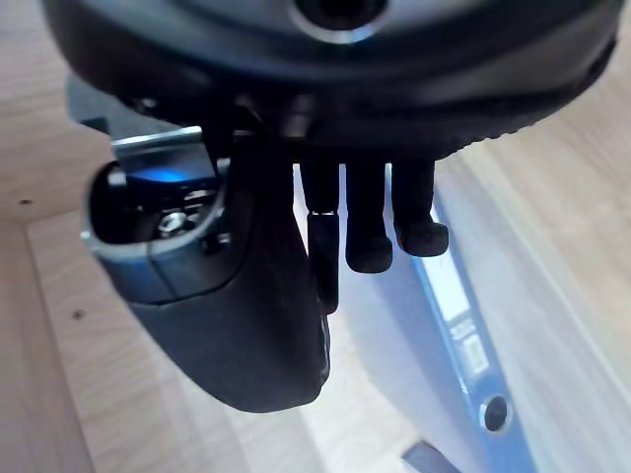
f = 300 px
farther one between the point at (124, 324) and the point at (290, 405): the point at (124, 324)
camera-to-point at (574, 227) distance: 17.2 cm
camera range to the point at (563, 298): 16.7 cm
